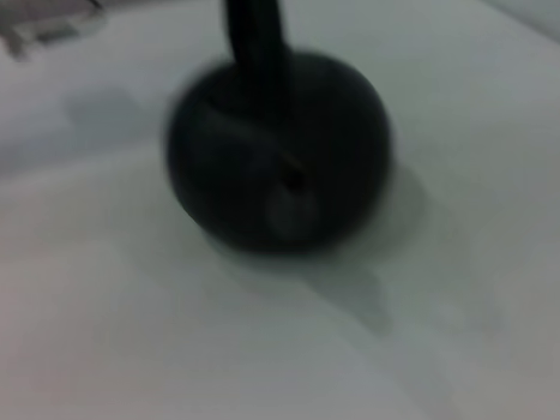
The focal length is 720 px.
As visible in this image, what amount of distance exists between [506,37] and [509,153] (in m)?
0.180

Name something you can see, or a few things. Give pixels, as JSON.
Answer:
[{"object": "teapot", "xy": [280, 156]}]

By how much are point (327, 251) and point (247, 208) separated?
65mm

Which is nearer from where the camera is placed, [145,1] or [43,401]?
[43,401]

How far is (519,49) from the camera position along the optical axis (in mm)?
590

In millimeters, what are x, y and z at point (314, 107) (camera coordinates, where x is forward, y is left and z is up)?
(372, -18, 53)

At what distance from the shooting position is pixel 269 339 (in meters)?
0.367

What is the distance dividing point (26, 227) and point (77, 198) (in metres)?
0.037

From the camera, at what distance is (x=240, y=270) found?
1.350 ft

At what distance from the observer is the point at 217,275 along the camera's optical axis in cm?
41.1

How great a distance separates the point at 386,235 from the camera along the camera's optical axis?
1.377 ft

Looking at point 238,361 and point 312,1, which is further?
point 312,1

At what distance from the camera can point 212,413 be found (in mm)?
335

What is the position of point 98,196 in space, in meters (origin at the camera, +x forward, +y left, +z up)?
(0.489, 0.119, 0.009)

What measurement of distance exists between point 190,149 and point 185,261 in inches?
2.79

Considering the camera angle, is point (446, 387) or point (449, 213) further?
point (449, 213)

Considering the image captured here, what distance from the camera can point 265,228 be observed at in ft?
1.240

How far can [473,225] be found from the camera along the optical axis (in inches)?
16.44
